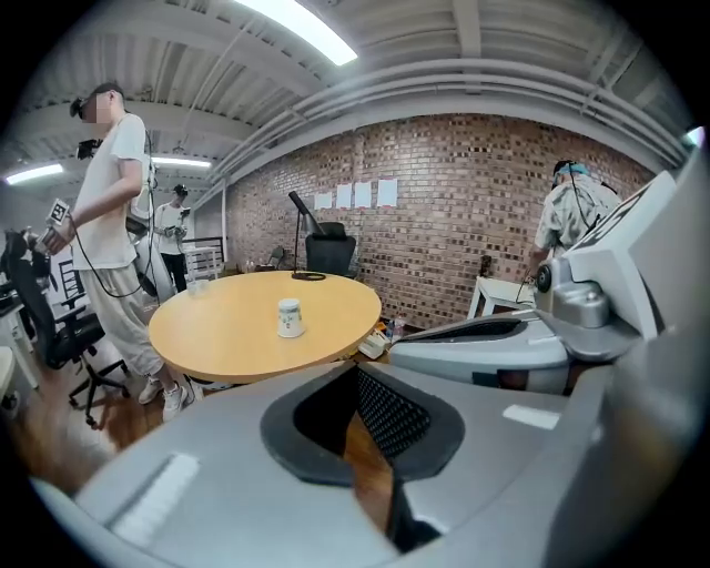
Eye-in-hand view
Compared with the point at column 326, row 250, the point at column 358, row 227 is farther from the lens by 0.3 meters.
In camera coordinates, the point at column 307, row 190 has a depth of 2.2 meters.
Judging by eye, the point at column 336, row 176 is 1.9 meters from the camera.
The point at column 357, row 354 sits 1.5 meters from the camera.
A string stretched from the point at column 357, row 354 to the point at column 358, row 227 would measure 1.4 meters.
